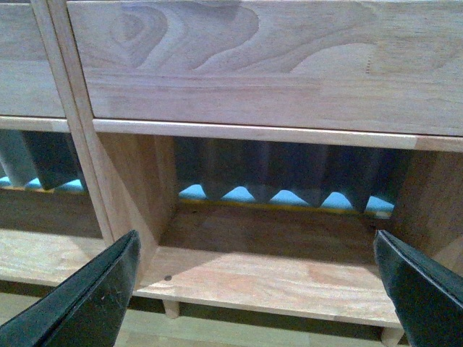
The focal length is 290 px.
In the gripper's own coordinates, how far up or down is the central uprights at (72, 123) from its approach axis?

Move the gripper 0.058 metres down.

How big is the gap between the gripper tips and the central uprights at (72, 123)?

0.363 metres in a straight line.

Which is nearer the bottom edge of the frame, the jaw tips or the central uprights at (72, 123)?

The jaw tips are closer to the bottom edge than the central uprights at (72, 123).

